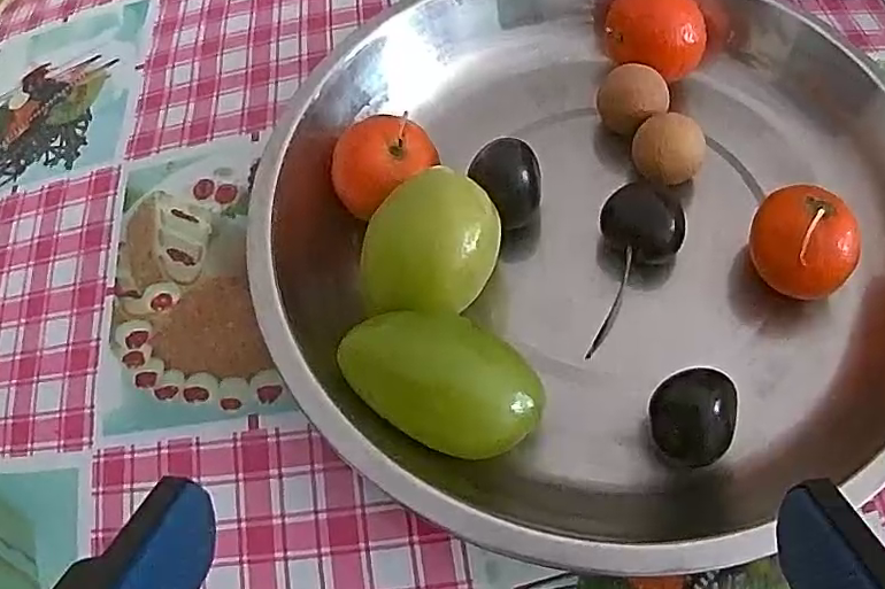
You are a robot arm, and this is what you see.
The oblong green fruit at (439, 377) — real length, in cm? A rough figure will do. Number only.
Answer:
6
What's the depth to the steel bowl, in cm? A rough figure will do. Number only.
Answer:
20
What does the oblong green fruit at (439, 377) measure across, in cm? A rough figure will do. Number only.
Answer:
3
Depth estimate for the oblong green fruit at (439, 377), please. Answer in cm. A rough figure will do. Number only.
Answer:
18
